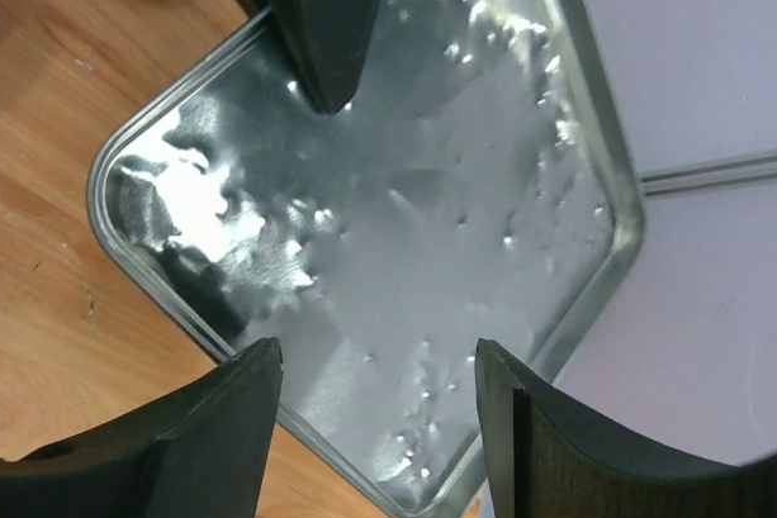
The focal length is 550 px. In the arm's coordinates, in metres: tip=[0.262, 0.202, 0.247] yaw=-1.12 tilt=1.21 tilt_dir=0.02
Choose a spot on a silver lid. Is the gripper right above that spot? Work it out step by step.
Silver lid: pixel (398, 259)
Going straight down, the gripper lands at: (319, 352)
Offset right in the image ~ 0.025 m
Offset up in the image ~ 0.031 m
Image right, in the arm's axes = (cos(yaw), sin(yaw)) = (cos(-1.12), sin(-1.12)) = (0.436, -0.900)
Image up, in the arm's axes = (-sin(yaw), cos(yaw)) = (0.900, 0.436)
Move = offset right * image right + offset up * image up = 0.025 * (0.436, -0.900) + 0.031 * (0.900, 0.436) = (0.039, -0.009) m
Goal = tip + move = (0.262, 0.202) + (0.039, -0.009) = (0.301, 0.193) m
Distance to move = sqrt(0.039**2 + (-0.009)**2) = 0.040 m
Lined up (within 0.02 m)? 0.040 >= 0.02, so no
